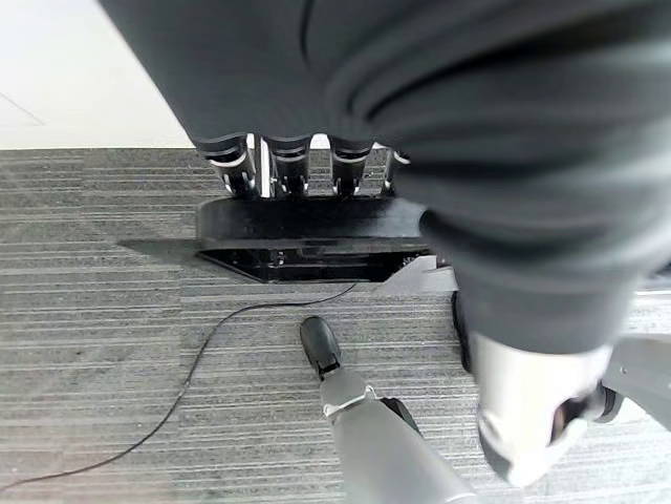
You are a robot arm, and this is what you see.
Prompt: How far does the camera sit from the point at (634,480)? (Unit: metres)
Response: about 0.770 m

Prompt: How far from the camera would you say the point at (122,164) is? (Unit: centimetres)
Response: about 66.3 cm

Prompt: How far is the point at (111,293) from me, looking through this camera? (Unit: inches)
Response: about 25.7 in

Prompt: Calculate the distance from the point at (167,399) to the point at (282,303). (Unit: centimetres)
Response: about 29.6 cm

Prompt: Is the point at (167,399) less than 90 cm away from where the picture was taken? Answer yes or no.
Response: yes

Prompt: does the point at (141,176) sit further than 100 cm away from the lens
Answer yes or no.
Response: no

